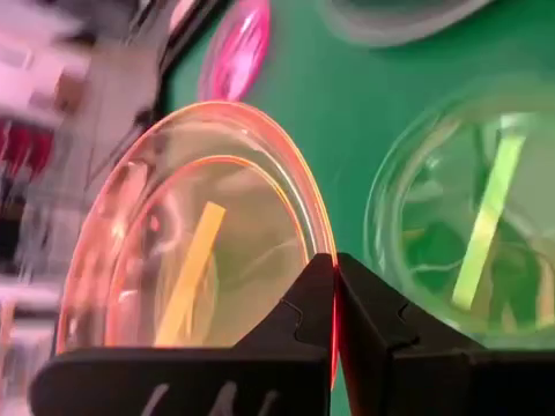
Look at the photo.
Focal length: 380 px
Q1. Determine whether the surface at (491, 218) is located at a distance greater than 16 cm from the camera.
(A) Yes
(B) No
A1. A

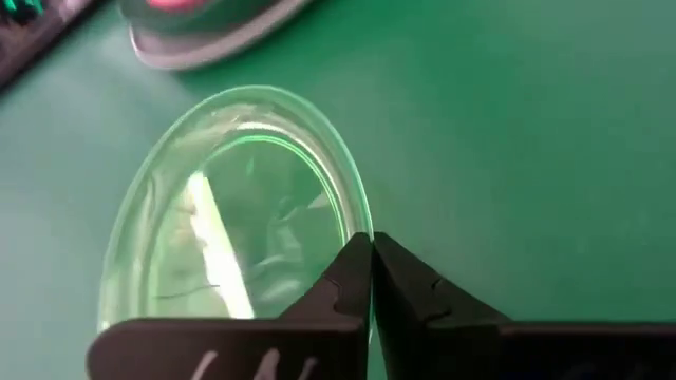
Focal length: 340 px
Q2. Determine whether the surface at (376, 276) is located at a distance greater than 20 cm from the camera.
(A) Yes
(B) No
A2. B

